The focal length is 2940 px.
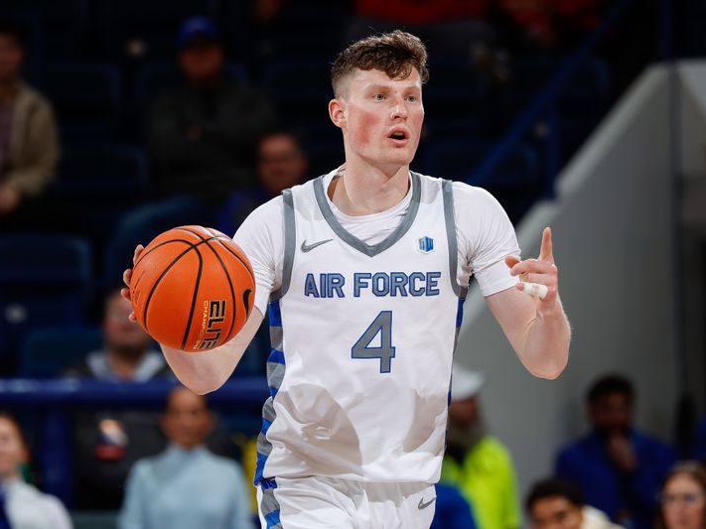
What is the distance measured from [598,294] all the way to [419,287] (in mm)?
10444

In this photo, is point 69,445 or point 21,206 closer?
point 69,445

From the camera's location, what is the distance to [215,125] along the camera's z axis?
18.2 metres

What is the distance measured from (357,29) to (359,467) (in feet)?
38.7

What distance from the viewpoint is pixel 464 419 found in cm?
1481

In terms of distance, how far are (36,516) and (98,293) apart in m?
4.33

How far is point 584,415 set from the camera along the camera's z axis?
17844 millimetres

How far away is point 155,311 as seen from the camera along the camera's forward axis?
7.40 metres

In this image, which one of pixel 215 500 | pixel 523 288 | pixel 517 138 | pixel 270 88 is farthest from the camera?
pixel 270 88

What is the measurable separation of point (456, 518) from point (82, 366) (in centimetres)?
261

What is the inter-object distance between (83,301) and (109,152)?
1859mm

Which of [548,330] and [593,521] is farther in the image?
[593,521]

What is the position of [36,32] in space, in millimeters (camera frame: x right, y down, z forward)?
(-2235, -1640, 20781)

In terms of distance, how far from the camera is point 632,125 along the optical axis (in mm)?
18713

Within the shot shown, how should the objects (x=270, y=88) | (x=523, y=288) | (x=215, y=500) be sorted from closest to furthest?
(x=523, y=288)
(x=215, y=500)
(x=270, y=88)

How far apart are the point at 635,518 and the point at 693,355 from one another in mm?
4890

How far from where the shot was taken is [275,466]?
26.0 feet

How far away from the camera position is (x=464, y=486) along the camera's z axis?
14618mm

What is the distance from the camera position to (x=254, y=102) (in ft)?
59.7

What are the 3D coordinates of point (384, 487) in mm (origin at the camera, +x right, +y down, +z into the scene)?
(84, 590, 7773)

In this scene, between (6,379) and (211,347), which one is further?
(6,379)

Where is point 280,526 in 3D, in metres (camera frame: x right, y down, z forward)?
(-0.19, 0.70, 7.83)

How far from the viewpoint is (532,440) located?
17.0 m
